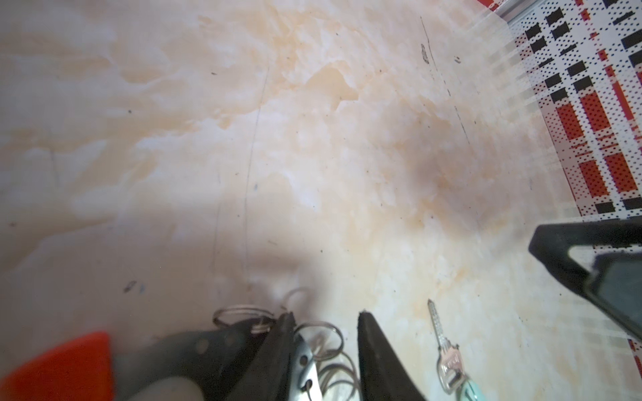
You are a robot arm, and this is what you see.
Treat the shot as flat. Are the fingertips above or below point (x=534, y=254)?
below
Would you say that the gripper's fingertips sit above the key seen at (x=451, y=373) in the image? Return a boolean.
true
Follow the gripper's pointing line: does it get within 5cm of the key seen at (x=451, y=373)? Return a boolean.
false
